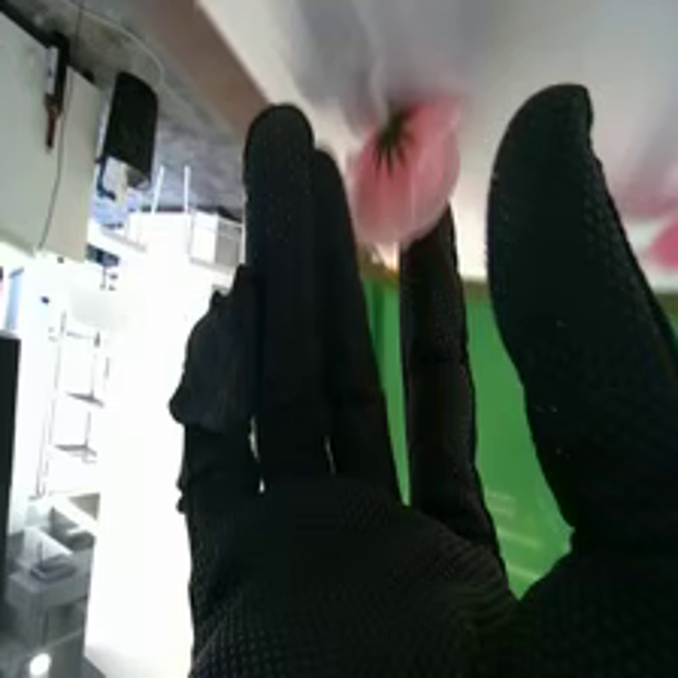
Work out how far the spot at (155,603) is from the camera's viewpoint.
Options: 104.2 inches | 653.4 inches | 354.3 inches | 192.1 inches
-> 104.2 inches
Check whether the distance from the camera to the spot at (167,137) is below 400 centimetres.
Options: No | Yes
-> Yes
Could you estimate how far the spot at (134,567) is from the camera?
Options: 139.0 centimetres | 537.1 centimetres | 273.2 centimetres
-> 273.2 centimetres
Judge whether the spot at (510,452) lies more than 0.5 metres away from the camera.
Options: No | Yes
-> Yes
